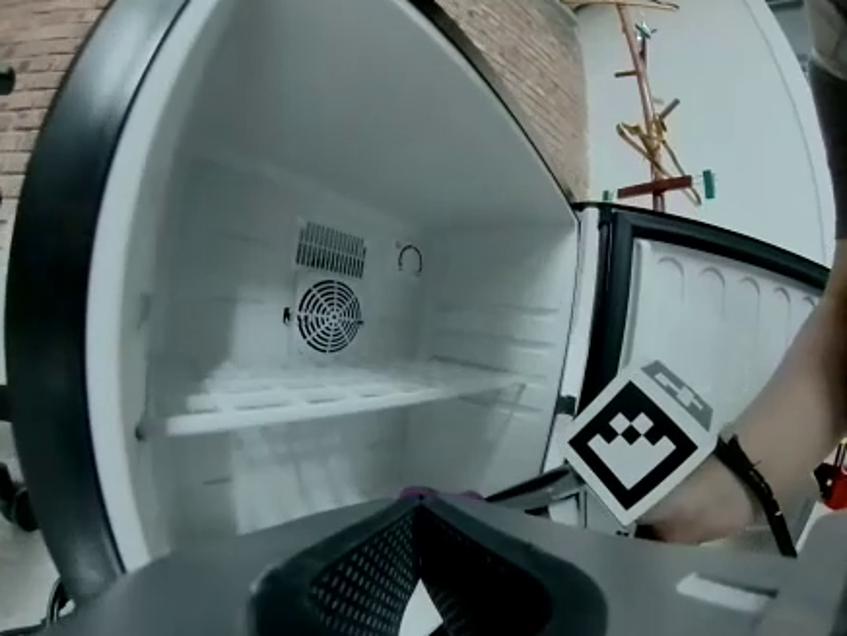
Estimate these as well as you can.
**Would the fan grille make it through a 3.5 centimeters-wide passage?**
no

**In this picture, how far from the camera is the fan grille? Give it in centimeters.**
about 31.3 centimeters

